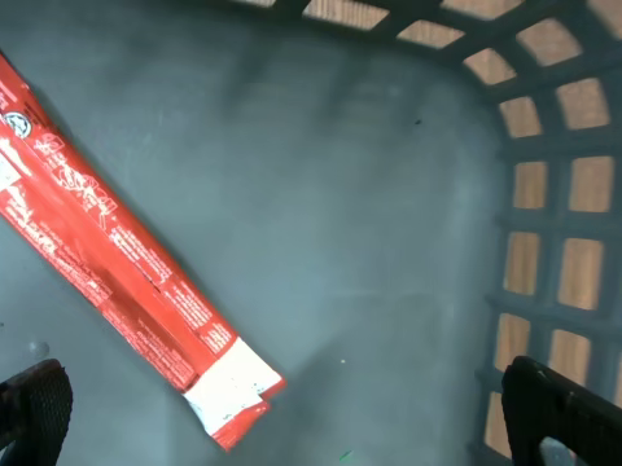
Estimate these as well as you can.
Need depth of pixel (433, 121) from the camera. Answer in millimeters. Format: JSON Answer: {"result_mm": 180}
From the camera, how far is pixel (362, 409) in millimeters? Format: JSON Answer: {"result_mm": 181}
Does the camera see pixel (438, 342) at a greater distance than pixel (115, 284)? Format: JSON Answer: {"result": true}
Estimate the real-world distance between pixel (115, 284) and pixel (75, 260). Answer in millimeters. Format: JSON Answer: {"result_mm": 14}
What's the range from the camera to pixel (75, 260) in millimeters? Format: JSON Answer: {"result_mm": 131}
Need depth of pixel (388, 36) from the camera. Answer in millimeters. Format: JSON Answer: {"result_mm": 155}
